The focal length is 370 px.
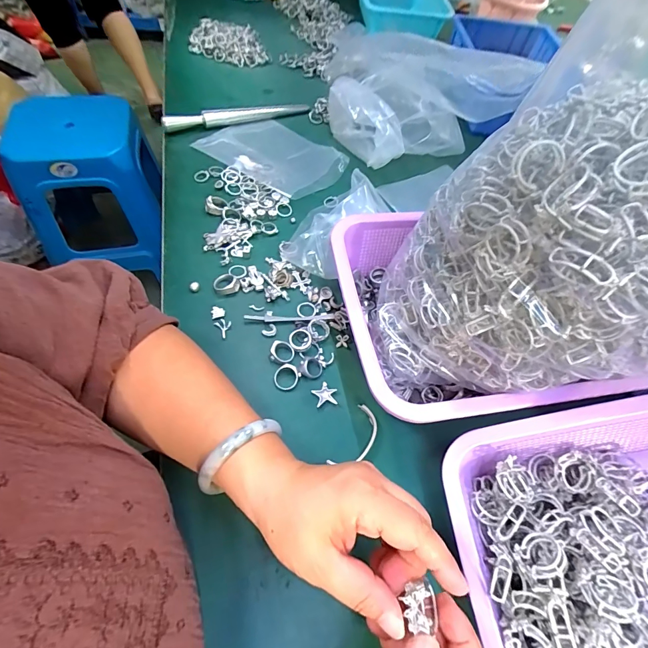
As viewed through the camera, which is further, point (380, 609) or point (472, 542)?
point (472, 542)

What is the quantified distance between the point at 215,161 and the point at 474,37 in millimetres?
617

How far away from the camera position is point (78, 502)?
18.6cm

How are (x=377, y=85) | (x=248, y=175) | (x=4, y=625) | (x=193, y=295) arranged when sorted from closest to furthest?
(x=4, y=625)
(x=193, y=295)
(x=248, y=175)
(x=377, y=85)

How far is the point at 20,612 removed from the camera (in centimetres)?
15.0

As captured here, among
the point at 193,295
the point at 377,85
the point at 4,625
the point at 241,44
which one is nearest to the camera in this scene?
the point at 4,625

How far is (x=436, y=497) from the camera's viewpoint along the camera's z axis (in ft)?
1.039

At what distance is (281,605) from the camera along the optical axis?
0.268 m

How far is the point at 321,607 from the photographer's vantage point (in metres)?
0.269

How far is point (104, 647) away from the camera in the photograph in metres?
0.169

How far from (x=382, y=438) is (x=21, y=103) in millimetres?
1283

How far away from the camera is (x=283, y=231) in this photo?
46.7cm

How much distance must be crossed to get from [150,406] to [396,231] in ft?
0.942

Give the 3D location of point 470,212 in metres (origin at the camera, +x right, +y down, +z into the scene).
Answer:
(0.090, -0.068, 0.226)

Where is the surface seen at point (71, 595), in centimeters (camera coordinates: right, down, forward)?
(-11.2, 12.1, 16.4)

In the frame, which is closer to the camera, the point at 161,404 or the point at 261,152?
the point at 161,404

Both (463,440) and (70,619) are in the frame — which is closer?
(70,619)

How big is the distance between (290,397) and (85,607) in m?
0.207

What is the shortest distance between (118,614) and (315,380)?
0.222 metres

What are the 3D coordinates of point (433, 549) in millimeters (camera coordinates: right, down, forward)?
(59, 121, 198)

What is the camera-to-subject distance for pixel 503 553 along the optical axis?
0.824 ft

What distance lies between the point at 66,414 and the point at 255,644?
20.4 centimetres

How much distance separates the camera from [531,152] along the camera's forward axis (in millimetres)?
198
